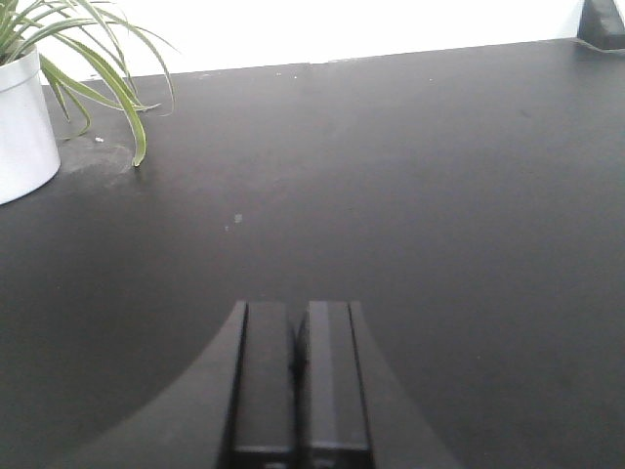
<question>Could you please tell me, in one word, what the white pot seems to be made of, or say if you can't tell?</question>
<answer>Unclear</answer>
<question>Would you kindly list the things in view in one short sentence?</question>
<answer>There is a leafy plant in a white pot, a dark flat surface, a dark object at the top right corner and the gripper's fingers.</answer>
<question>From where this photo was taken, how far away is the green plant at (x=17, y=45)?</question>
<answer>48.3 centimeters.</answer>
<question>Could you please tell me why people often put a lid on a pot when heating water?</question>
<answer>A lid keeps the heat in, so the water boils sooner.</answer>
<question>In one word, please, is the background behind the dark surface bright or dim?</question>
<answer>Bright</answer>
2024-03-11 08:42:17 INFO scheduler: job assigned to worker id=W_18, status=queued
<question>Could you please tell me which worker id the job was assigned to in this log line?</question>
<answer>Worker W_18</answer>
